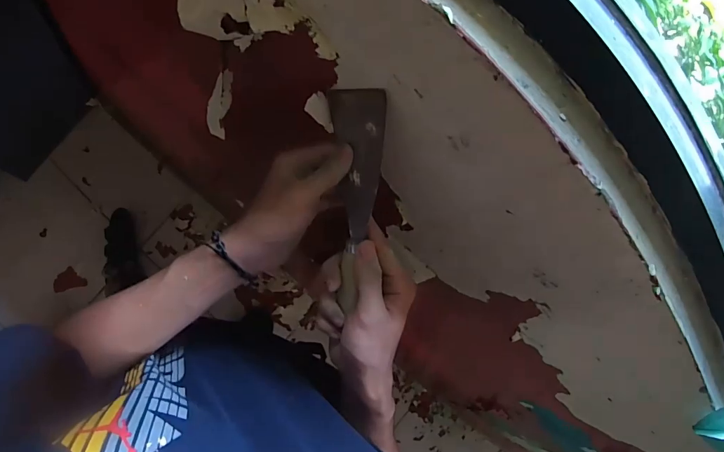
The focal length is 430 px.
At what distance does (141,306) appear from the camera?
0.335 m

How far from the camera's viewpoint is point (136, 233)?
52.57 inches

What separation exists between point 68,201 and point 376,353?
1.376m

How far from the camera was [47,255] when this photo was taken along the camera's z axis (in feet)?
3.932

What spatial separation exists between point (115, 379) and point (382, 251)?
0.264 meters

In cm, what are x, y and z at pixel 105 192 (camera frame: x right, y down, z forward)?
(-88.7, -10.3, 130.9)

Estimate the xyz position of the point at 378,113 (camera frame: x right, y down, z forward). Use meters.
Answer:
(0.013, -0.078, 0.296)

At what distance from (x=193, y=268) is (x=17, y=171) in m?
1.353

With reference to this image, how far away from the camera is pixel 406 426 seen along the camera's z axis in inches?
64.95

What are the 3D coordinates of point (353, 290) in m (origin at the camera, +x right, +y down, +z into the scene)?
(-0.006, 0.052, 0.345)

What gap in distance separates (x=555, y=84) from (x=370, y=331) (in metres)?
0.219

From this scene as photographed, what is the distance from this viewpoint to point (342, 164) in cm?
33.0

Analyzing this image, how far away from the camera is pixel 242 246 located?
1.088 feet

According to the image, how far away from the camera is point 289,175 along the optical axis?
34.6 centimetres

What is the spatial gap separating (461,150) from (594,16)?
0.133 meters

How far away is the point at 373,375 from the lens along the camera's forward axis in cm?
34.4

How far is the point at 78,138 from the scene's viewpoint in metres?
1.249
